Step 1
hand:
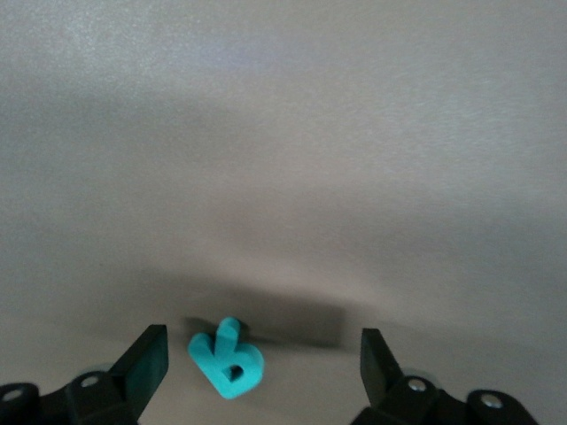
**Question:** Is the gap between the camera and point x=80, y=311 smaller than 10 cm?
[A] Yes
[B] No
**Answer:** [B]

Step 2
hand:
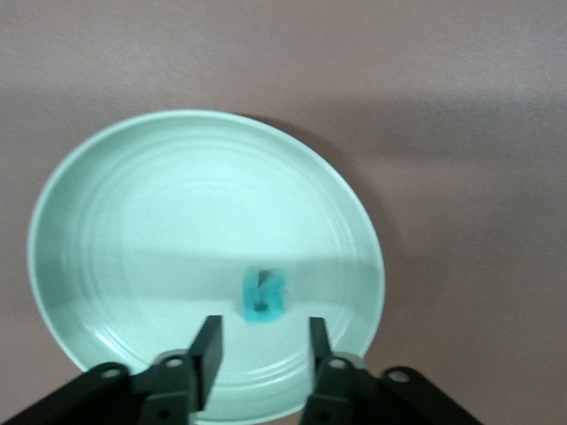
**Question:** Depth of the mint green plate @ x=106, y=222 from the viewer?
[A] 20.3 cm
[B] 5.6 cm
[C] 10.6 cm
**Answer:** [A]

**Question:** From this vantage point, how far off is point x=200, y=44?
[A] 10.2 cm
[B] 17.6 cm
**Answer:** [B]

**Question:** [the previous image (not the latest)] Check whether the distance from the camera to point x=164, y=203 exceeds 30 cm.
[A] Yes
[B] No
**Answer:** [B]

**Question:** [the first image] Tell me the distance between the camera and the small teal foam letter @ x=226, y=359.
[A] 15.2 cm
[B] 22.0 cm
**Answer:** [A]

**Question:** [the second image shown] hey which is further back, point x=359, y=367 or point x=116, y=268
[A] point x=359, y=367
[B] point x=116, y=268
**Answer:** [B]

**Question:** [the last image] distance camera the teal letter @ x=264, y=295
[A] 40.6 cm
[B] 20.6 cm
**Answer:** [B]

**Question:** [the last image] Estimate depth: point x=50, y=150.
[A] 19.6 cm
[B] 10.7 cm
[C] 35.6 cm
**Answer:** [A]

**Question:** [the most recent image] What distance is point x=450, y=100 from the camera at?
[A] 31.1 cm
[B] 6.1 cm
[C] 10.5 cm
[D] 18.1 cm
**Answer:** [D]

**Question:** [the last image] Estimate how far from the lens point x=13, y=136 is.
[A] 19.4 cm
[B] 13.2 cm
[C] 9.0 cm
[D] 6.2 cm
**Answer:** [A]

